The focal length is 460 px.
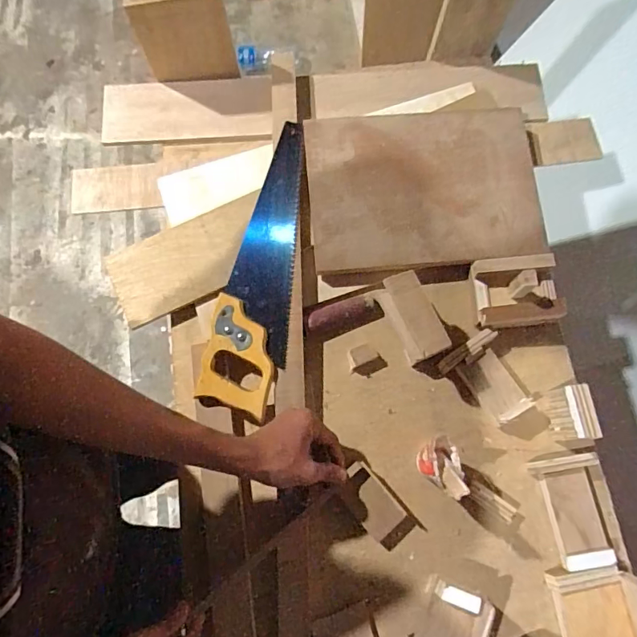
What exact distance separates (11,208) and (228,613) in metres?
1.685

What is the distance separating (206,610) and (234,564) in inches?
2.14

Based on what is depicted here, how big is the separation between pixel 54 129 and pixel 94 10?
1.854 ft

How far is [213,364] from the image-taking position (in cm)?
59.2

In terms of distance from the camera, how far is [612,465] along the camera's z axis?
1.025 metres

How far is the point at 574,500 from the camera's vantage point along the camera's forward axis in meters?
0.552

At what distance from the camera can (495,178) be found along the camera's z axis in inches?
25.31

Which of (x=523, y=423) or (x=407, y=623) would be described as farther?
(x=523, y=423)

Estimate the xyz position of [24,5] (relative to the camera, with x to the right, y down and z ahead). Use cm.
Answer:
(-115.6, -123.2, 181.0)

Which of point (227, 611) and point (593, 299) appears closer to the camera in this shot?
point (227, 611)

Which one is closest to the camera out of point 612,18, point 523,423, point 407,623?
point 407,623

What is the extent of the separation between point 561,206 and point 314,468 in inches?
39.08

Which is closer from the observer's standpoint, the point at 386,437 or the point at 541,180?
the point at 386,437

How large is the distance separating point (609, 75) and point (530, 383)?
0.881m

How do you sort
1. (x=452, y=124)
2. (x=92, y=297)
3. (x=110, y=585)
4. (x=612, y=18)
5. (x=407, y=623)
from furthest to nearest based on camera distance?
(x=92, y=297) > (x=612, y=18) > (x=452, y=124) > (x=407, y=623) > (x=110, y=585)

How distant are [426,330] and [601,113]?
893 millimetres

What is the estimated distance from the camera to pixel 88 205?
0.681 m

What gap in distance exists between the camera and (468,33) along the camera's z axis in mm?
693

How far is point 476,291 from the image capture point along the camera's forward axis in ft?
2.024

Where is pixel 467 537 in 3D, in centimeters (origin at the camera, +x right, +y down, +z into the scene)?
(18.0, 26.5, 55.8)

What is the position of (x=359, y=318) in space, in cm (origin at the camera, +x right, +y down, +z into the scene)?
(5.6, -0.1, 62.6)

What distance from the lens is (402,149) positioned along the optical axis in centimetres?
65.1

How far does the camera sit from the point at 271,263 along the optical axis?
62.6 cm
